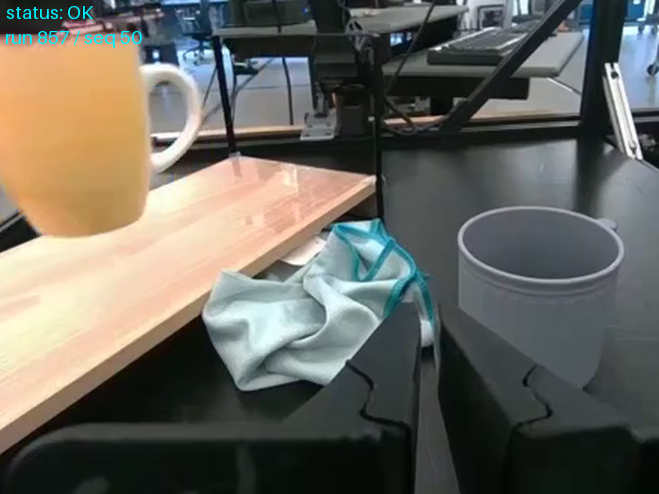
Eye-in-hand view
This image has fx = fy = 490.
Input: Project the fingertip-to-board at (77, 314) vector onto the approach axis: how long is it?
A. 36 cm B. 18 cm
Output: B
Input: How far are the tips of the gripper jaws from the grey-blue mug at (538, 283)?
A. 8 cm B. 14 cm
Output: B
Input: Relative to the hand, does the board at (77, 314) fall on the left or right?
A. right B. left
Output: B
